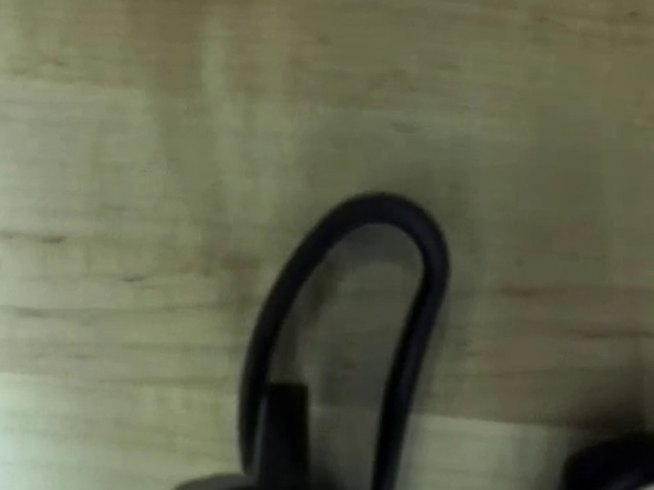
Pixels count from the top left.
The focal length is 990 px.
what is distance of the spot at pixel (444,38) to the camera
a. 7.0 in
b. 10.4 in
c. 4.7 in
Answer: a
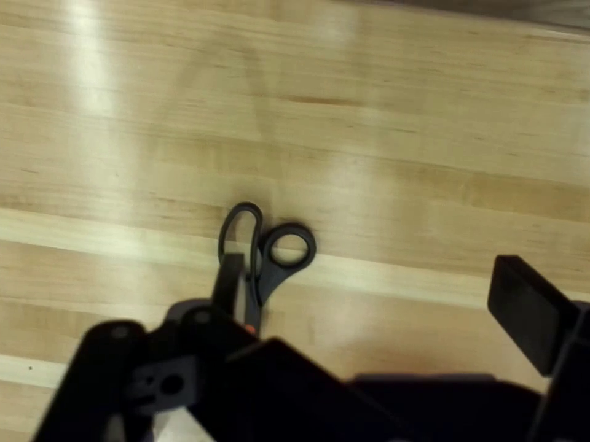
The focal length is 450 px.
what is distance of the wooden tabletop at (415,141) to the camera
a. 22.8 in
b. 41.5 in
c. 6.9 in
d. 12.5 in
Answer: d
